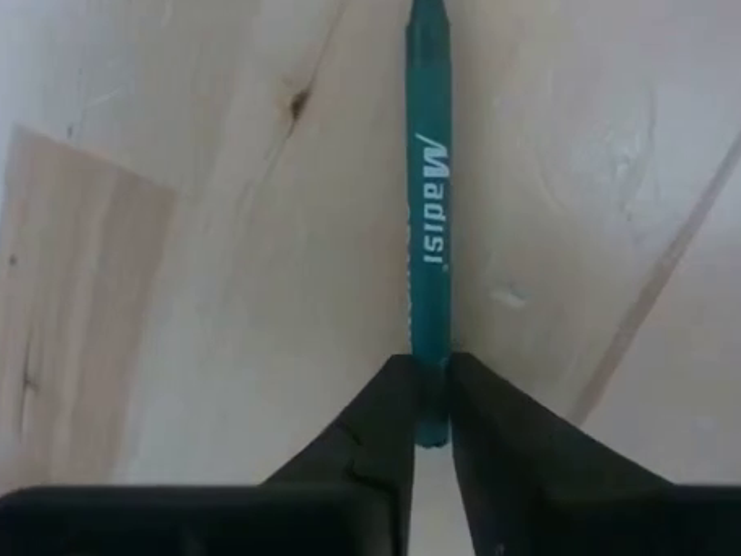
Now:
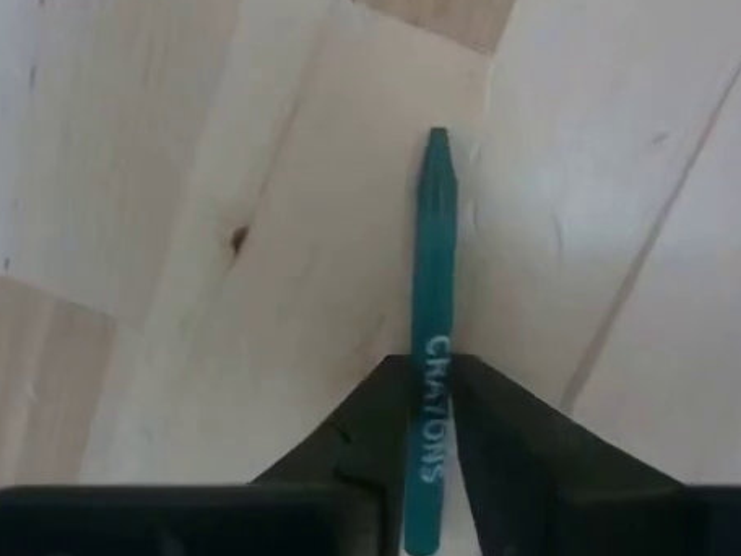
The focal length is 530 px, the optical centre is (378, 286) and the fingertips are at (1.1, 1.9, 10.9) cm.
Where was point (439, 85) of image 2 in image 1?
out of view
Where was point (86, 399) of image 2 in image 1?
[141, 277]
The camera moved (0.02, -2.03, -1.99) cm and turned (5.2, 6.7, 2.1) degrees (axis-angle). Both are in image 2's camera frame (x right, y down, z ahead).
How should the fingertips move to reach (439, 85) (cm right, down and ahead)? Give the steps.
In image 1: out of view, so can't triangulate
Depth ≈ 9.7 cm
Right of the camera = (x - centre x) * depth / focal length = (439 - 378) * 9.7 / 530 = 1.1 cm
Down from the camera = (y - centre y) * depth / focal length = (85 - 286) * 9.7 / 530 = -3.7 cm
Offset = (right, down, depth) - fingertips = (1.1, -3.7, 9.7) - (1.1, 1.9, 10.9) = (0.0, -5.6, -1.2) cm
Would the fingertips close on that exact spot? no
